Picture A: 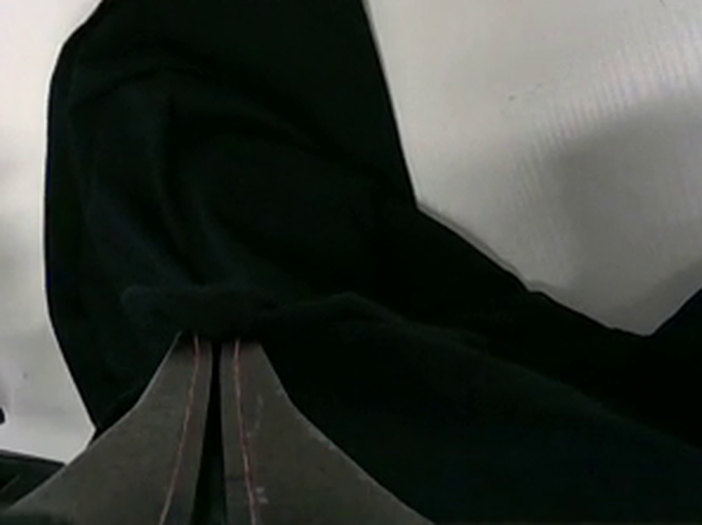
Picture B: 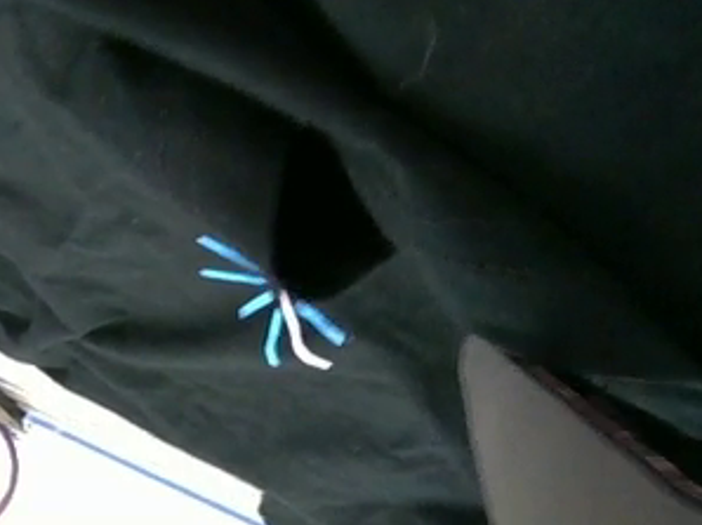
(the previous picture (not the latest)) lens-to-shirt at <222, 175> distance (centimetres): 42
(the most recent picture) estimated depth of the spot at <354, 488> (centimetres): 32
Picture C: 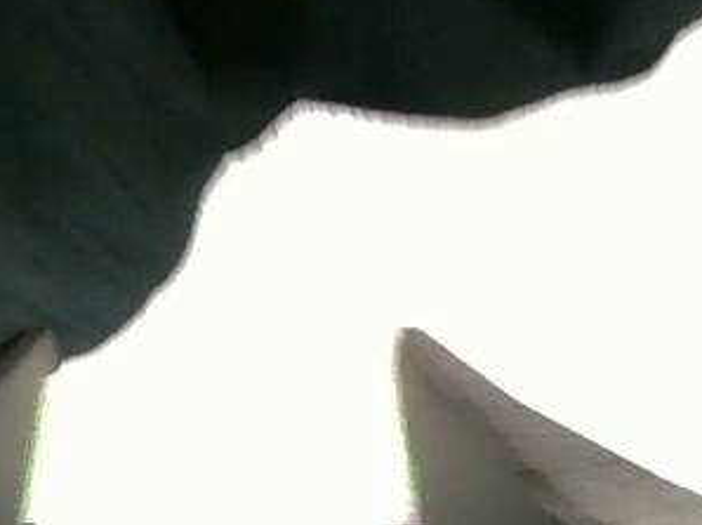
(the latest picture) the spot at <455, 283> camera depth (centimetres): 20
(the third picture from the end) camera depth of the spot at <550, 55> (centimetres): 40
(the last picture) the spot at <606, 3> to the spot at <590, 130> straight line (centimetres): 4
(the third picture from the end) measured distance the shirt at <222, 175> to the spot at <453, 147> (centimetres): 11
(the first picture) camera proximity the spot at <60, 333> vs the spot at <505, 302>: spot at <505, 302>
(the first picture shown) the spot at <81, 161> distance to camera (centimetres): 48
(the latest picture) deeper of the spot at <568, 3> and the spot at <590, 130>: spot at <590, 130>
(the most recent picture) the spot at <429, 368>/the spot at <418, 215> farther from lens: spot at <418, 215>
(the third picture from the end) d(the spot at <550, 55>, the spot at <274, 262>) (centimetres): 15
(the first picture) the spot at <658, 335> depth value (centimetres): 37
